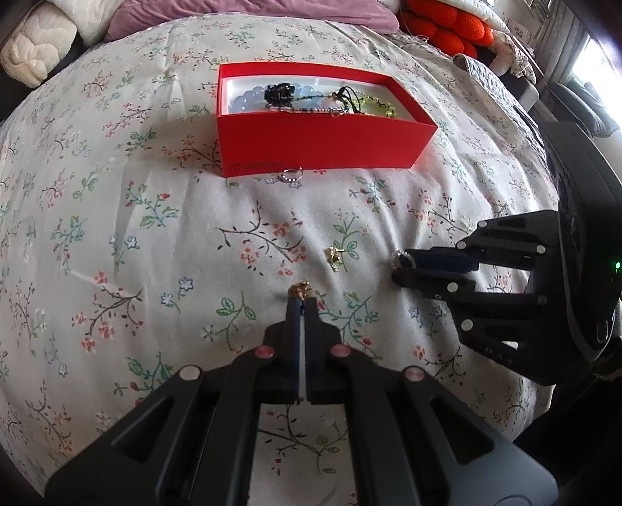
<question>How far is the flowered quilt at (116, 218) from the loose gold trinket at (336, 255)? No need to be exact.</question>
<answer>16 cm</answer>
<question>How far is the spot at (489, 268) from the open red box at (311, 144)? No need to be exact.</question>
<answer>19 cm</answer>
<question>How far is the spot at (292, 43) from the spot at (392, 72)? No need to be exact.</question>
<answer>18 cm</answer>
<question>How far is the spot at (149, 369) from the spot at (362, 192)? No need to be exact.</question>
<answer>19 cm</answer>
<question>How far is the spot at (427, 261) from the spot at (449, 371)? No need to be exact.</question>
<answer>8 cm</answer>
